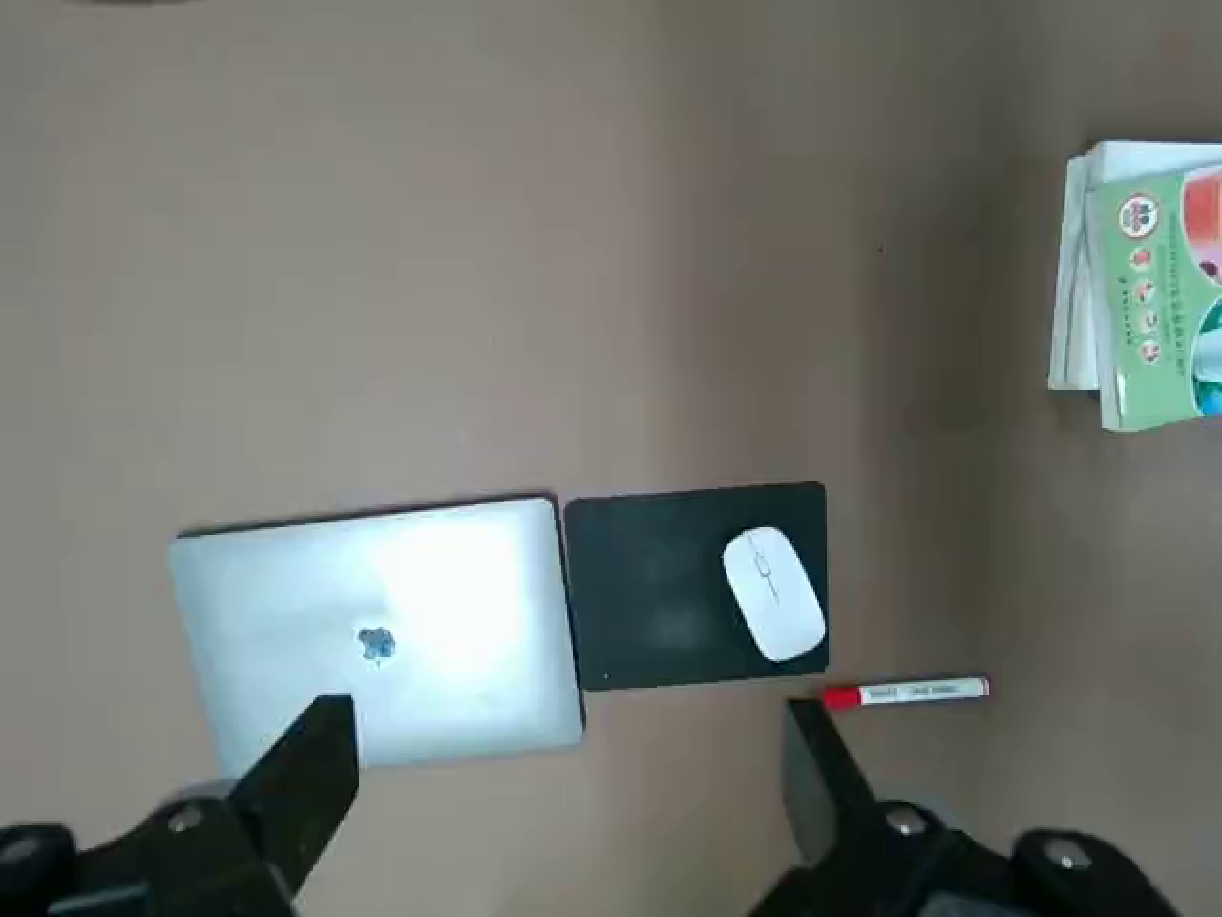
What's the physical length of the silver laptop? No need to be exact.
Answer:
Around 31 centimetres.
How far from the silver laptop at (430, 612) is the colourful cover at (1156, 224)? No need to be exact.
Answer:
Around 61 centimetres.
